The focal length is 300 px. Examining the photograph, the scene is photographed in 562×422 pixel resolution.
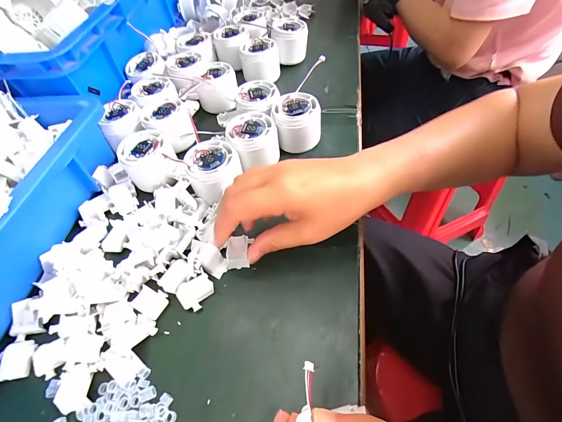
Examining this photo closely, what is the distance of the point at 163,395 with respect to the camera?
0.754ft

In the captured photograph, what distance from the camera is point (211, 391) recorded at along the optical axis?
23.2cm

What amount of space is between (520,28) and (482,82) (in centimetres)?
10.5

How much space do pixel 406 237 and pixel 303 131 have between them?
0.251 metres

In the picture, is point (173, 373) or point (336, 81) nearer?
point (173, 373)

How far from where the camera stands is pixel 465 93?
2.130 ft

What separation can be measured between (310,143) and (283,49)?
209 mm

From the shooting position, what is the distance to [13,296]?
10.86 inches

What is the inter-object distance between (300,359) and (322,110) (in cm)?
32.4

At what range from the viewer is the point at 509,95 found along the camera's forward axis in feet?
1.016

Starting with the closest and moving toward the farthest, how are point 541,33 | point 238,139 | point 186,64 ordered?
point 238,139 → point 186,64 → point 541,33

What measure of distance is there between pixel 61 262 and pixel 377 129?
706mm

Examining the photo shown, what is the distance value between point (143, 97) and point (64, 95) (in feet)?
0.284

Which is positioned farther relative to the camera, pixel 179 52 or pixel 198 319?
pixel 179 52

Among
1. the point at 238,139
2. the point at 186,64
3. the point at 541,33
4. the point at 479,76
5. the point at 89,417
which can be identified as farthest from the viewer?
the point at 479,76

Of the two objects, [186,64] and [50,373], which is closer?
[50,373]

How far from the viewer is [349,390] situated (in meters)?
0.224

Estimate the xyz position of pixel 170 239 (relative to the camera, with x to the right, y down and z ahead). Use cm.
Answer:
(-10.7, 2.8, 29.0)

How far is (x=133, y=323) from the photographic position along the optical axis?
0.854 ft

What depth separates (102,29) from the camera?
1.278 feet

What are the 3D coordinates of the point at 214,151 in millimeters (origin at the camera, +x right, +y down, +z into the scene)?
(-71, -63, 321)

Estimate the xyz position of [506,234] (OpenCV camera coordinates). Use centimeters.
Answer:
(87.1, 9.2, 115.8)

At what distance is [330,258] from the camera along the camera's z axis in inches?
11.26
